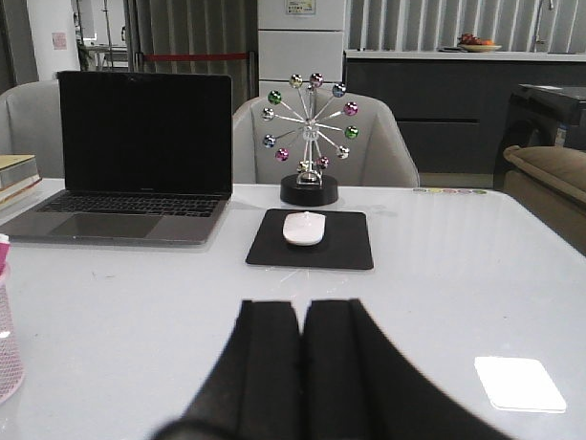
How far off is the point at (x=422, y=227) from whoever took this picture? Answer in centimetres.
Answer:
around 72.2 cm
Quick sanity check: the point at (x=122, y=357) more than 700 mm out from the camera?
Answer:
no
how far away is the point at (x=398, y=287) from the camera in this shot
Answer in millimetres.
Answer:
around 549 mm
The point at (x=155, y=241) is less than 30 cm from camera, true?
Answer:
no
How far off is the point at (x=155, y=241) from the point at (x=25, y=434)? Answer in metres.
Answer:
around 0.325 m
